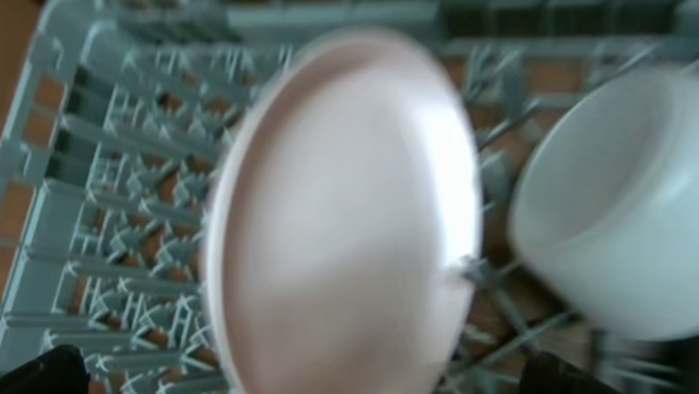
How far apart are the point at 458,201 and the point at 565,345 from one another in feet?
0.330

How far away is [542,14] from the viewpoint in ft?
0.971

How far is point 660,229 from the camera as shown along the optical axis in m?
0.187

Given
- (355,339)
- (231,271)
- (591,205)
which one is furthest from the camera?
(355,339)

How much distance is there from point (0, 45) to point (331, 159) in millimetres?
541

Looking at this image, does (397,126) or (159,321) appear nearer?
(397,126)

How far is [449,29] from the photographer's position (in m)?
0.325

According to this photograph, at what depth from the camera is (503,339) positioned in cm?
29.5

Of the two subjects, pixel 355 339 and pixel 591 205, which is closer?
pixel 591 205

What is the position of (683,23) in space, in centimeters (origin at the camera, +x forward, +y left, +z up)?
(26.8, -17.2, 9.0)

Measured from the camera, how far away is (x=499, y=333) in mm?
296

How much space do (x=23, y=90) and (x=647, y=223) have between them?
426 millimetres

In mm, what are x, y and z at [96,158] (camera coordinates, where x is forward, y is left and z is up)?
(428, 234, 36)

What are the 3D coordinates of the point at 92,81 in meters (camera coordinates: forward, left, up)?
(0.423, 0.236, 0.106)

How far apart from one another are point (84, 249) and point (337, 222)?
28.7 centimetres

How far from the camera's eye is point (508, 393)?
291 mm

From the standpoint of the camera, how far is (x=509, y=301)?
11.58 inches

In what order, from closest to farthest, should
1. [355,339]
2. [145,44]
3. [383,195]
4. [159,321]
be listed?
[355,339] → [383,195] → [159,321] → [145,44]

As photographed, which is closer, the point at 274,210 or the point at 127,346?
the point at 274,210

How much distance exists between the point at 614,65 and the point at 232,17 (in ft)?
0.854

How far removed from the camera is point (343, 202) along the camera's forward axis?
247 millimetres

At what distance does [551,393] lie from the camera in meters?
0.087

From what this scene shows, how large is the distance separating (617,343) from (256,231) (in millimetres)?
205
